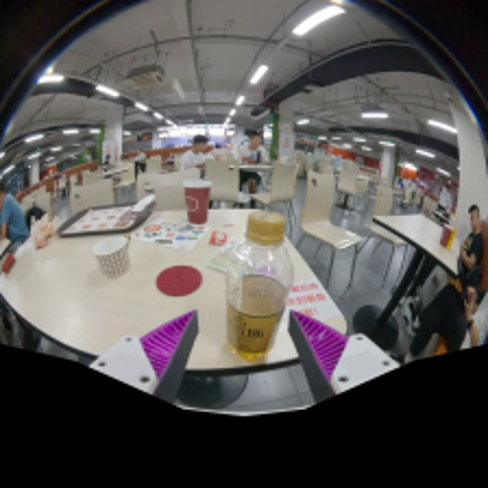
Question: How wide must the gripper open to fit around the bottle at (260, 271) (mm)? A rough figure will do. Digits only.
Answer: 53

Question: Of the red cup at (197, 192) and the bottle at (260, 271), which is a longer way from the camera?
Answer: red cup

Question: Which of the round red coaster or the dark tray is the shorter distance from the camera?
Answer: round red coaster

